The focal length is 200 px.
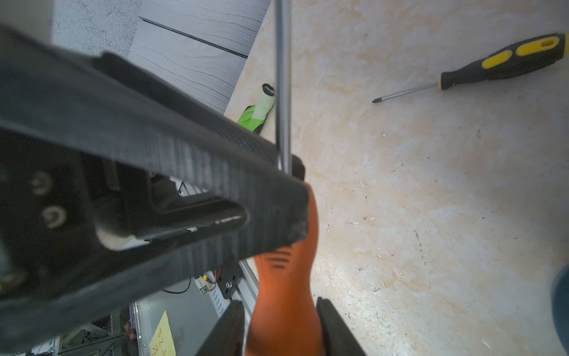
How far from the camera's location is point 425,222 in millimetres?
217

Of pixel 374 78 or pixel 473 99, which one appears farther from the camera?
pixel 374 78

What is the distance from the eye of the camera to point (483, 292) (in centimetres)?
18.1

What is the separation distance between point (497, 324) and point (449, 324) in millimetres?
34

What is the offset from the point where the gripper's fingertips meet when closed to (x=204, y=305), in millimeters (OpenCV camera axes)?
(-178, 204, 372)

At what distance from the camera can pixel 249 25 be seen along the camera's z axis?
52.8cm

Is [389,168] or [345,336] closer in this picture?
[345,336]

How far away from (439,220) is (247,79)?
1.562 feet

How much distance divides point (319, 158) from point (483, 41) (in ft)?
0.69

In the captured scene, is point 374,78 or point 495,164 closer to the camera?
point 495,164

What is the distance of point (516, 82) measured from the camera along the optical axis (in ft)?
0.62

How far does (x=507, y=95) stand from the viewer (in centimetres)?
19.1

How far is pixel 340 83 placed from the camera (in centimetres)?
31.7

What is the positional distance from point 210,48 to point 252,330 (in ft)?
2.22

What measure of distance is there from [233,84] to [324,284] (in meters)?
0.55

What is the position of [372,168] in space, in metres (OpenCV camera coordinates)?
(0.122, -0.024, 0.264)

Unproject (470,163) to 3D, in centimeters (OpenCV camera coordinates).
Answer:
(19.2, -2.3, 20.1)

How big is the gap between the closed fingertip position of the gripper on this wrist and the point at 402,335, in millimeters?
204

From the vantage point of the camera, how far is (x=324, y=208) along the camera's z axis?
0.993 feet

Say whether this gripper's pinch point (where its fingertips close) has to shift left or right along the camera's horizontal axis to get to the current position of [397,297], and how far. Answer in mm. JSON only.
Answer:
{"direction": "right", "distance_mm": 131}

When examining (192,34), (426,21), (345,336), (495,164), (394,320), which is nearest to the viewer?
(345,336)

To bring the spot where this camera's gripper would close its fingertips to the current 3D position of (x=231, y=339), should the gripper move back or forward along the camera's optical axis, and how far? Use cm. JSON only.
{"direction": "back", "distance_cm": 2.5}

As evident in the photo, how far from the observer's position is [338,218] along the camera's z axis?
285mm

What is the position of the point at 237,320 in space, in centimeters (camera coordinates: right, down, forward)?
(-1.7, 4.9, 7.9)

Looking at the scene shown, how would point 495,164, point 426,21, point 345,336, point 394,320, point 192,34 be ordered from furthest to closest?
point 192,34 → point 426,21 → point 394,320 → point 495,164 → point 345,336

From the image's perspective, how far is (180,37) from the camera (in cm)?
58.1

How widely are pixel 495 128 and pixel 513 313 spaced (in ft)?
0.51
